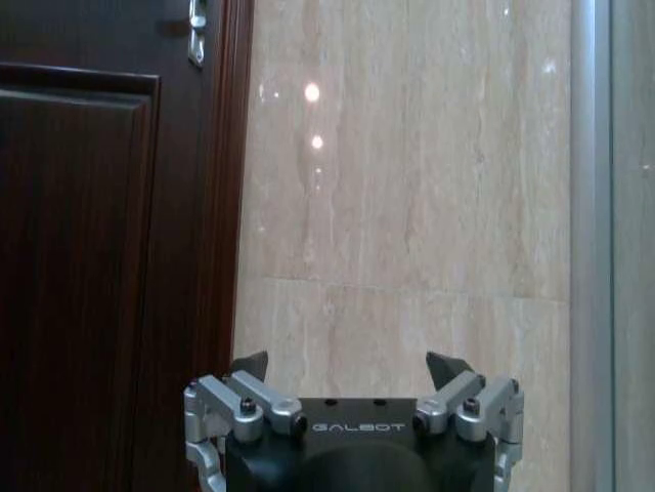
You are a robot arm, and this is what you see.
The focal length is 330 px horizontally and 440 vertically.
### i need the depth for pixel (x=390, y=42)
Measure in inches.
about 20.2 inches

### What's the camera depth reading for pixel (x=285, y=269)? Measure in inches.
about 19.0 inches

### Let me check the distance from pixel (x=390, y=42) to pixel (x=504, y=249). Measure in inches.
about 11.6 inches

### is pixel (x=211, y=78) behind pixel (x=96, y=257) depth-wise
no

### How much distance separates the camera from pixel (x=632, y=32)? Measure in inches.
about 20.1 inches

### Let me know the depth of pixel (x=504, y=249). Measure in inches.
about 19.6 inches

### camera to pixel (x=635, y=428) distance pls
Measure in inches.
about 18.7 inches

